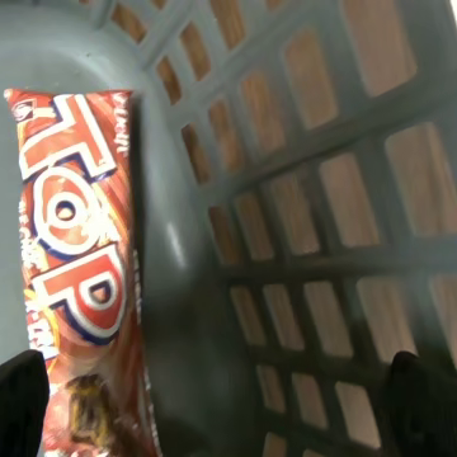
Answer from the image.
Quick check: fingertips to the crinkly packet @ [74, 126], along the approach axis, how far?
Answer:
3.3 inches
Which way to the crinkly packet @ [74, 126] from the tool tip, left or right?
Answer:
left
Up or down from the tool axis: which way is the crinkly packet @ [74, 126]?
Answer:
up
